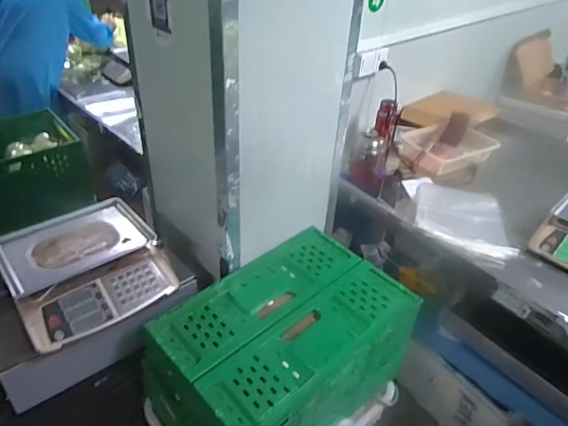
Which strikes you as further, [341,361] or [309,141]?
[309,141]

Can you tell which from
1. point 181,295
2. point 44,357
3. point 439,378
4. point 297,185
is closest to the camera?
point 44,357

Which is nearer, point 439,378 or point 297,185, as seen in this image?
point 297,185

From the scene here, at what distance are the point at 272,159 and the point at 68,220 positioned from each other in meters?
0.591

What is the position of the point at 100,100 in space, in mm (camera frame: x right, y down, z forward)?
(-1099, -671, 2582)

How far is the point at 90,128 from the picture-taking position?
7.255 ft

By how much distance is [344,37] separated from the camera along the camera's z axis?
3.597 feet

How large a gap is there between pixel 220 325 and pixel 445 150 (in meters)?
1.481

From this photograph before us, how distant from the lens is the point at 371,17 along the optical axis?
1.782m

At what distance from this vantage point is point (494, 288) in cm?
138.9

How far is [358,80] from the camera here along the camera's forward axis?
1939 mm

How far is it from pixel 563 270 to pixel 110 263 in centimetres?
134.0

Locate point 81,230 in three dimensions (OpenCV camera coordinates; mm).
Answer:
(-544, 46, 1164)

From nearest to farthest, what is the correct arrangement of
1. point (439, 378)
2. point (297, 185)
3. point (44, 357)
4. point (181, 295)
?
point (44, 357)
point (181, 295)
point (297, 185)
point (439, 378)

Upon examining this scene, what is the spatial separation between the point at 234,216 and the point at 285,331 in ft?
1.027

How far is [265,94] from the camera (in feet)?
3.472

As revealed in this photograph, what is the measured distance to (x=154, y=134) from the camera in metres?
1.247

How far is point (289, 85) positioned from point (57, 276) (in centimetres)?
72.2

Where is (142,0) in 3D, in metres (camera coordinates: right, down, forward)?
(-0.328, -0.493, 1.006)

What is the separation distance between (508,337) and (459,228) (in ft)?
1.256

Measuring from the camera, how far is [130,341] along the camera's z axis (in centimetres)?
111.5

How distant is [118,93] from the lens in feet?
8.809

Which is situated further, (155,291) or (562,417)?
(562,417)
